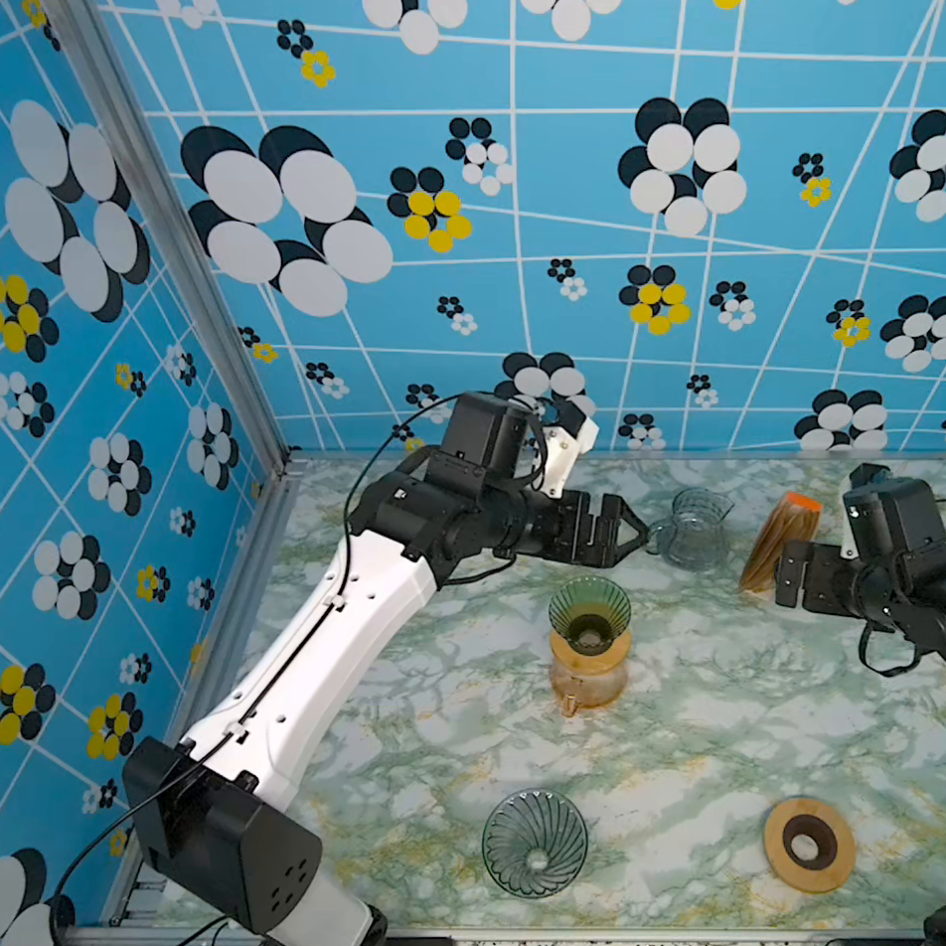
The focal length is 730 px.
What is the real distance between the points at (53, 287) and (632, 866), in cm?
87.8
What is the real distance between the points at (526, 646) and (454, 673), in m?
0.104
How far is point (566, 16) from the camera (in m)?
0.788
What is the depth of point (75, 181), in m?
0.789
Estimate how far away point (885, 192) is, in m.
0.928
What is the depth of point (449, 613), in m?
1.039
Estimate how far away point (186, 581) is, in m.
1.033
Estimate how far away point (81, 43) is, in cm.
76.6
